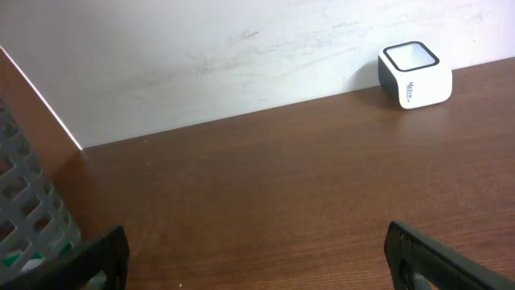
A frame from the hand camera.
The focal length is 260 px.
How far must I translate sideways so my jaws align with the grey basket at x=40, y=232, in centimeters? Just the number. Count right as positive.
-22.2
Still short of the grey basket at x=40, y=232 after the jaws advance 9 centimeters straight ahead? Return a boolean.
True
